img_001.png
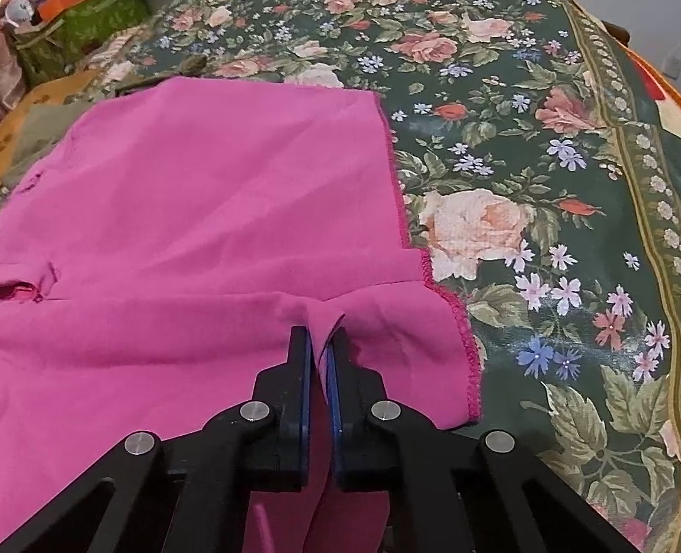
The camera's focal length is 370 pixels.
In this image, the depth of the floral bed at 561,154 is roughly 176 mm.
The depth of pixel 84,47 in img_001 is 939 mm.
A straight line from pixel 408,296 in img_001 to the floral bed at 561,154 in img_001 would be 141 mm long.
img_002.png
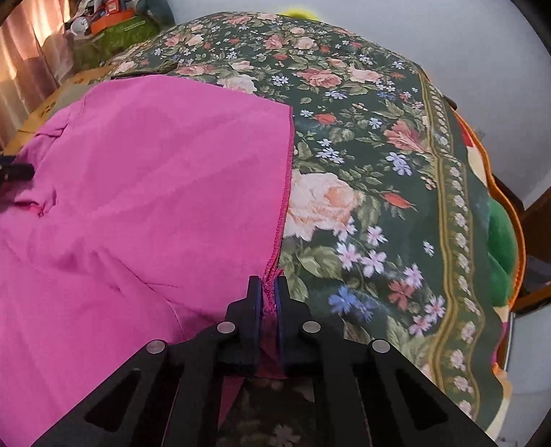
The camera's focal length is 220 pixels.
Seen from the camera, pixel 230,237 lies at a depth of 126 mm.
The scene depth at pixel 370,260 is 113 mm.
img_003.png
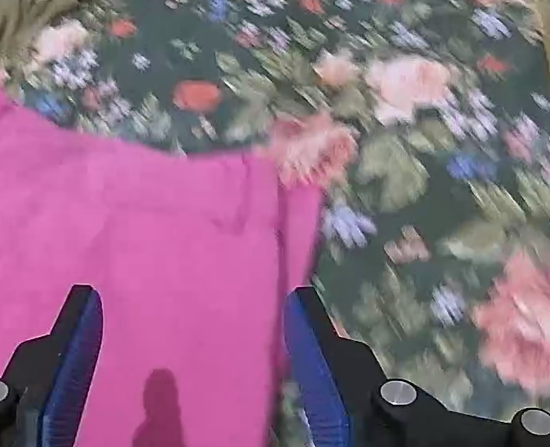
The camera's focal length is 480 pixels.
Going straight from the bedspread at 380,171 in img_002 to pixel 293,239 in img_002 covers 91 mm.
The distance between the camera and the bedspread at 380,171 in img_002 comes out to 157 mm.
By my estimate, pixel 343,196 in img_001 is 177 mm from the camera.
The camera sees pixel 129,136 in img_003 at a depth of 273 mm.
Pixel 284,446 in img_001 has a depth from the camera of 71 mm.
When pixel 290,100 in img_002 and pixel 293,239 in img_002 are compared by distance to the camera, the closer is pixel 293,239 in img_002.
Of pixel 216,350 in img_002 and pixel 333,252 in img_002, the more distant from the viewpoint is pixel 333,252 in img_002.
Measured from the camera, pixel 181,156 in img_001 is 187 mm away.
